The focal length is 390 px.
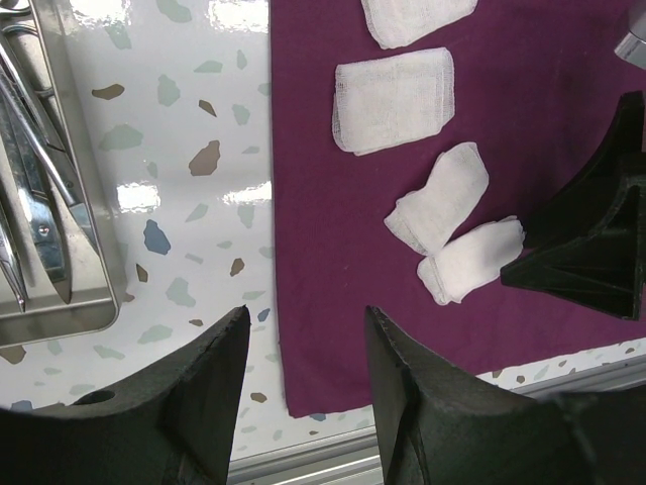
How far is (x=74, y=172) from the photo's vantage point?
0.188 metres

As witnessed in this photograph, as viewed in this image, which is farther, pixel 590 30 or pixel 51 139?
pixel 590 30

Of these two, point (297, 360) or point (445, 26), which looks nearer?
point (445, 26)

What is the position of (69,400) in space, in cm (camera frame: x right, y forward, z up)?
(-16.3, 24.3, -9.7)

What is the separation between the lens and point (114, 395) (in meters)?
0.071

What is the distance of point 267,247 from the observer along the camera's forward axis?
0.796 ft

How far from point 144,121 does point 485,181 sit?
21.0 centimetres

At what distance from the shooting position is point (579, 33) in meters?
0.245

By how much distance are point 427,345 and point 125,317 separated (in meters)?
0.221

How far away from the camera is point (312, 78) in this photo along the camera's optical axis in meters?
0.208

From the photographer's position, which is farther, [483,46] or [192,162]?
[483,46]

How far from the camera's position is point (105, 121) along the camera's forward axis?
7.43 inches

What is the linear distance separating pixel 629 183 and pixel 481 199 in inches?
4.06

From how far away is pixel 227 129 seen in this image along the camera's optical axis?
0.208m

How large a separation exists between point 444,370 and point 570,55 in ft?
0.841

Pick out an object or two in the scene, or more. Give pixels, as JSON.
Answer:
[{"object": "metal tray", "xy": [104, 243]}]

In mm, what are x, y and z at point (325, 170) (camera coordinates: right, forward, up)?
(-2, 231, 44)

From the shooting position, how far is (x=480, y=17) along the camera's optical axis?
0.221m
